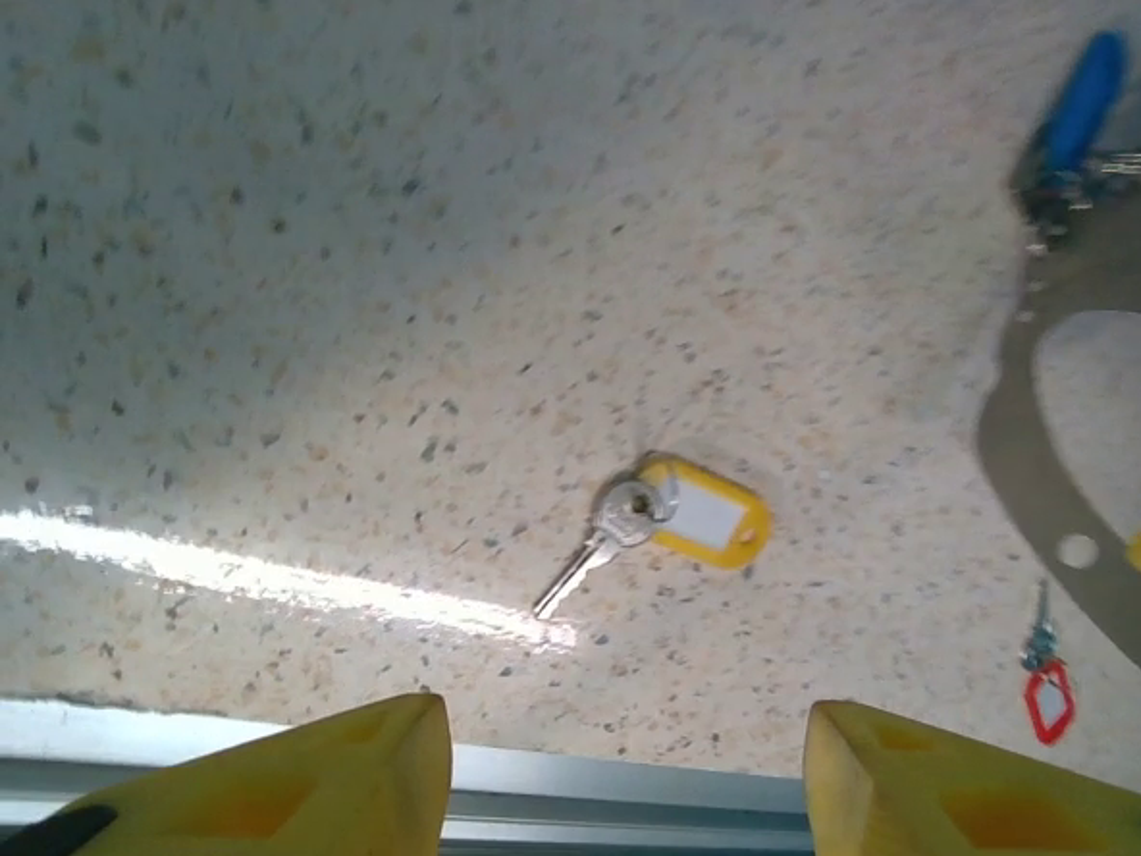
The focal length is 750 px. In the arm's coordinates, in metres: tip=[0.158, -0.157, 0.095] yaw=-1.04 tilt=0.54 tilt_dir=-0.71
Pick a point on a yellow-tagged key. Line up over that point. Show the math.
Yellow-tagged key: at (679, 517)
Going straight down, the gripper lands at: (433, 512)
Error right in the picture ≈ 0.063 m
Error up in the picture ≈ -0.013 m
Picture right, in the arm's axes = (cos(yaw), sin(yaw)) = (cos(-1.04), sin(-1.04)) = (0.506, -0.862)
Picture up, in the arm's axes = (-sin(yaw), cos(yaw)) = (0.862, 0.506)
Move = error right · picture right + error up · picture up = 0.063 · (0.506, -0.862) + (-0.013) · (0.862, 0.506) = (0.021, -0.061) m
Goal = tip + move = (0.158, -0.157) + (0.021, -0.061) = (0.179, -0.218) m
Length of the move = √(0.021² + (-0.061)²) = 0.065 m
Lined up to begin with (within 0.02 m)? 0.065 ≥ 0.02, so no
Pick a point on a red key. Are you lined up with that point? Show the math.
Red key: at (1045, 691)
Going straight down, the gripper lands at: (433, 512)
Error right in the picture ≈ 0.244 m
Error up in the picture ≈ -0.124 m
Picture right, in the arm's axes = (cos(yaw), sin(yaw)) = (cos(-1.04), sin(-1.04)) = (0.506, -0.862)
Picture up, in the arm's axes = (-sin(yaw), cos(yaw)) = (0.862, 0.506)
Move = error right · picture right + error up · picture up = 0.244 · (0.506, -0.862) + (-0.124) · (0.862, 0.506) = (0.017, -0.273) m
Goal = tip + move = (0.158, -0.157) + (0.017, -0.273) = (0.175, -0.430) m
Length of the move = √(0.017² + (-0.273)²) = 0.274 m
Lined up (within 0.02 m)? 0.274 ≥ 0.02, so no
